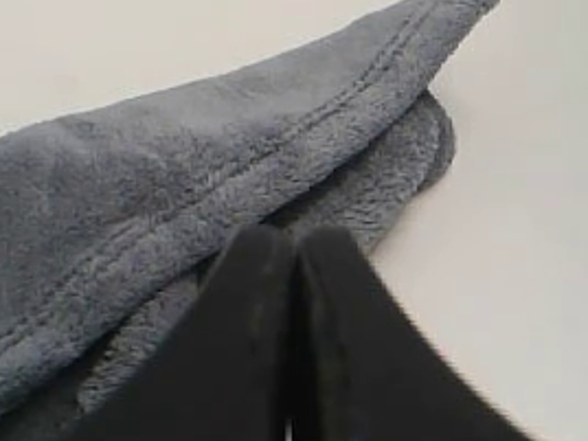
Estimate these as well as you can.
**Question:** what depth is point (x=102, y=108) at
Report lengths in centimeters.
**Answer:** 38.7 cm

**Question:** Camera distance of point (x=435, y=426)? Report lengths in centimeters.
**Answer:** 7.9 cm

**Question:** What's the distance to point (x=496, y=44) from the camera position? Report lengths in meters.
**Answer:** 0.487 m

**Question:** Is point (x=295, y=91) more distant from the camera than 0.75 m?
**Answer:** No

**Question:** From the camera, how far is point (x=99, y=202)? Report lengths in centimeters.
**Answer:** 32.3 cm

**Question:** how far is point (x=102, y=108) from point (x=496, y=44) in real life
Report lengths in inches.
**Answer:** 7.6 in

